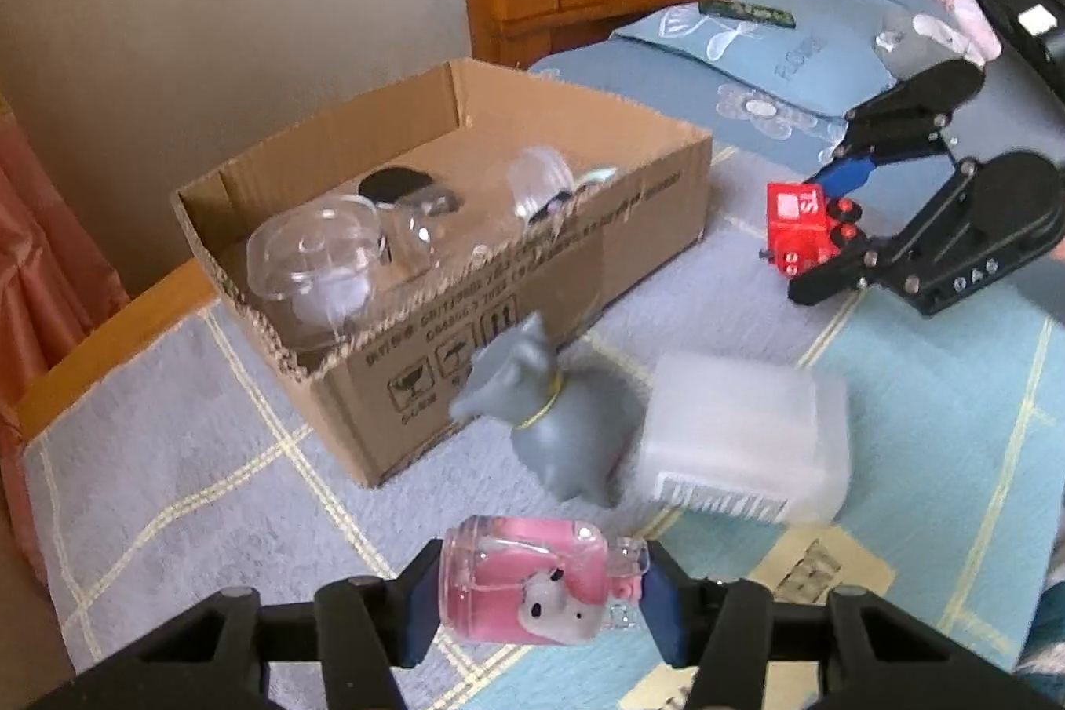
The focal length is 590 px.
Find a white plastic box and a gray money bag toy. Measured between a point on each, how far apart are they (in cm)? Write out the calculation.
White plastic box: at (742, 446), depth ≈ 21.9 cm
Gray money bag toy: at (553, 430), depth ≈ 22.2 cm
Offset across the image ≈ 7.4 cm
Depth offset = 22.2 − 21.9 = 0.3 cm
Straight-line distance = √(offset across the image² + depth offset²) = √(7.4² + 0.3²) = 7.4 cm
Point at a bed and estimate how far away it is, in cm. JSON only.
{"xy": [184, 453], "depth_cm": 26.8}
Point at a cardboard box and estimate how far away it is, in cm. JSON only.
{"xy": [461, 330], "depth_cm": 23.6}
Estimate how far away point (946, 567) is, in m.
0.211
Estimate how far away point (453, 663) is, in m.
0.208
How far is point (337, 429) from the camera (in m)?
0.214
